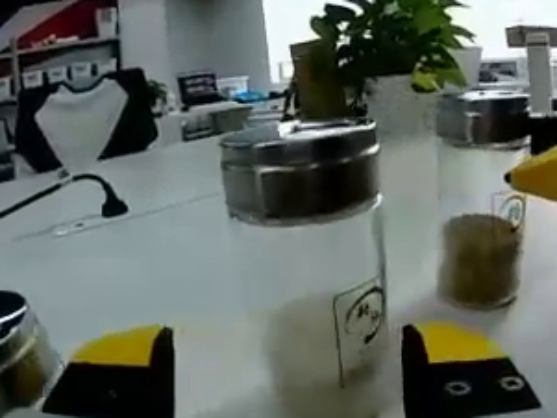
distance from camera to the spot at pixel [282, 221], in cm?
11.5 cm

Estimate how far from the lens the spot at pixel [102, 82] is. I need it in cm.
107.5 cm

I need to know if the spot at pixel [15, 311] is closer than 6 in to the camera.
Yes

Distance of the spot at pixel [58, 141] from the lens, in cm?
102.9 cm

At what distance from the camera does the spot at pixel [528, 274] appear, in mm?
227 mm

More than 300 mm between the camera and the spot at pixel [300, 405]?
No

